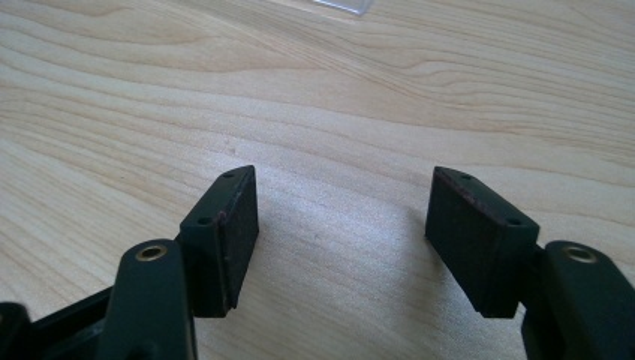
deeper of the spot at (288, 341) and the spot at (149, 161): the spot at (149, 161)
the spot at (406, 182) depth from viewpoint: 13 cm
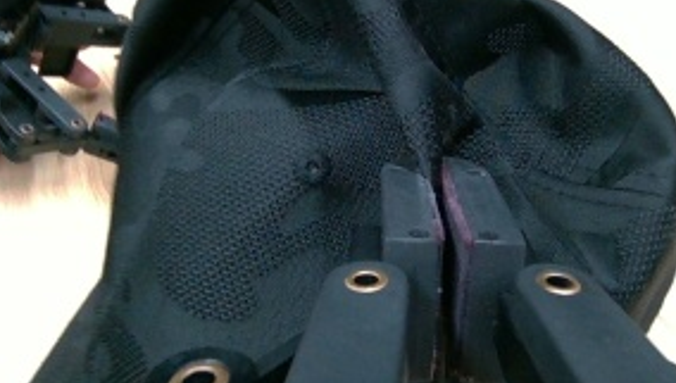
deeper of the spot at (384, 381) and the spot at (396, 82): the spot at (396, 82)
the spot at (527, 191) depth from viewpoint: 13 cm
